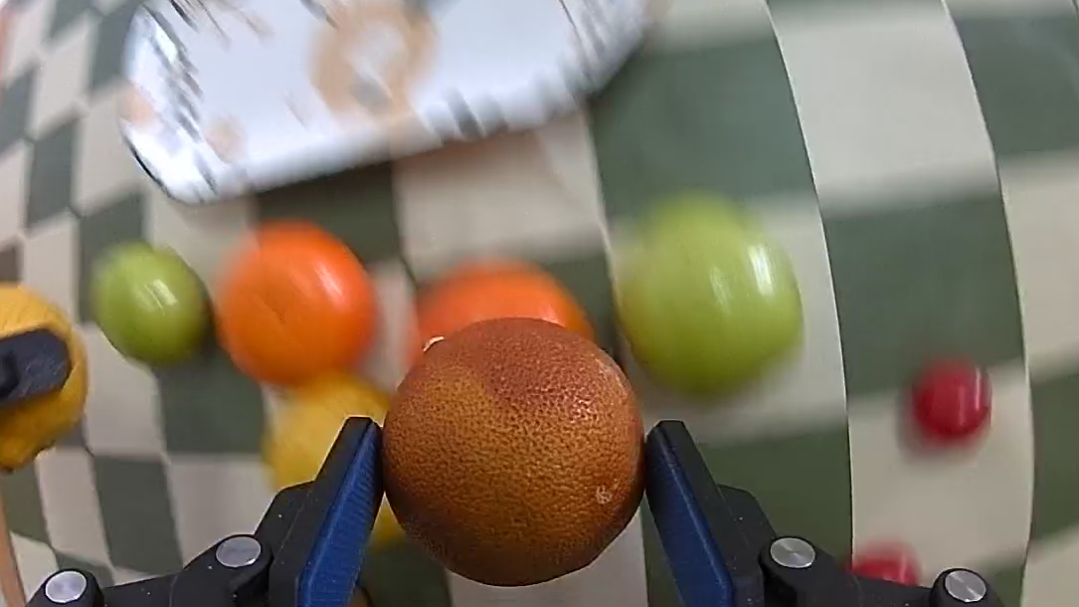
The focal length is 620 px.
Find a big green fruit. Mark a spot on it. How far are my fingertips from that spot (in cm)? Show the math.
Where the fingertips would meet: at (516, 445), depth ≈ 12.9 cm
Big green fruit: at (707, 297), depth ≈ 16.4 cm
Forward = object depth − fingertip depth = 16.4 − 12.9 = 3.5 cm
Right of the fingertips ≈ 5.3 cm
Down from the fingertips ≈ -3.1 cm
Distance = √(forward² + right² + down²) = √(3.5² + 5.3² + (-3.1)²) = 7.1 cm
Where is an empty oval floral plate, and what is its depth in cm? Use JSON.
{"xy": [399, 18], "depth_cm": 24.4}
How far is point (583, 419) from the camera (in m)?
0.10
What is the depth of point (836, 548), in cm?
18.4
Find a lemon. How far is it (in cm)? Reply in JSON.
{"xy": [319, 426], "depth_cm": 18.9}
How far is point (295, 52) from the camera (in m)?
0.26
